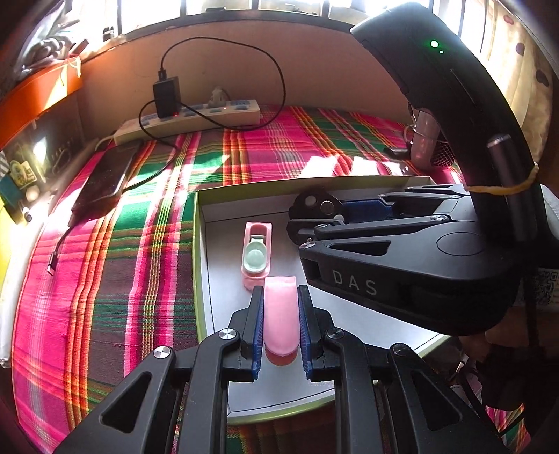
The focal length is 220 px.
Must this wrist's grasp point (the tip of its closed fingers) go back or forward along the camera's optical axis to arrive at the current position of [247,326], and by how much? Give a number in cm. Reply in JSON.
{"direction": "back", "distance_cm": 4.9}

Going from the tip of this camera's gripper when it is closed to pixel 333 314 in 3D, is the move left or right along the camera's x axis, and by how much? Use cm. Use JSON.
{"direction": "right", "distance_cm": 3.6}

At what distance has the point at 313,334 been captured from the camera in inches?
3.05

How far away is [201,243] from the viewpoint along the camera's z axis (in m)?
0.136

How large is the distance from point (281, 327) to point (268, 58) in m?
0.443

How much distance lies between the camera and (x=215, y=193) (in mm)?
151

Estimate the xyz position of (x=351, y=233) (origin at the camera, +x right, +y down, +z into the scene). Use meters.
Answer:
(0.032, -0.002, 0.093)

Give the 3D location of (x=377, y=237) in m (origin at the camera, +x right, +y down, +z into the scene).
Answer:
(0.036, 0.000, 0.073)

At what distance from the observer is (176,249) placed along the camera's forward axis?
0.154 meters

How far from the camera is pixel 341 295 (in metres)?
0.077

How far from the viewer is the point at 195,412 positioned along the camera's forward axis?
0.130ft

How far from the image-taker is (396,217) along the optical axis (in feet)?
0.433

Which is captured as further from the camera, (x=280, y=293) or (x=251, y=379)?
(x=280, y=293)

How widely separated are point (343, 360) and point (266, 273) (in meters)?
0.074

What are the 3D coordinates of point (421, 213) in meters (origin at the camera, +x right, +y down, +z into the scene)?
(0.090, -0.015, 0.115)

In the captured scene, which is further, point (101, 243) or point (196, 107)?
point (196, 107)

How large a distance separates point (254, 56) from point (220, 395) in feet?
1.532

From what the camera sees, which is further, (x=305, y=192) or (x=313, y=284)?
(x=305, y=192)

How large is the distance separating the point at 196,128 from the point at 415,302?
0.346 metres

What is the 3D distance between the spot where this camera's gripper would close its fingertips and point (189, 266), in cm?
6.8

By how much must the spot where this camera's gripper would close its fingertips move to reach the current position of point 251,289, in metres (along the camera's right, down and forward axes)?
(-0.018, -0.001, 0.005)

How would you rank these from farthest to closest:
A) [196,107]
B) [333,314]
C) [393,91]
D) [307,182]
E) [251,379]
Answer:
[393,91]
[196,107]
[307,182]
[333,314]
[251,379]

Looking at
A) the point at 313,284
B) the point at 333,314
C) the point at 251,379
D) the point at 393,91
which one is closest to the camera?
the point at 251,379

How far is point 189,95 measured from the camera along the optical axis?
1.092 feet

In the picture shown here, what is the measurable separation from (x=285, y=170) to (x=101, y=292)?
0.215 m

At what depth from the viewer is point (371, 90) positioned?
381 millimetres

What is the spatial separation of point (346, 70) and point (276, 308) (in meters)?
0.481
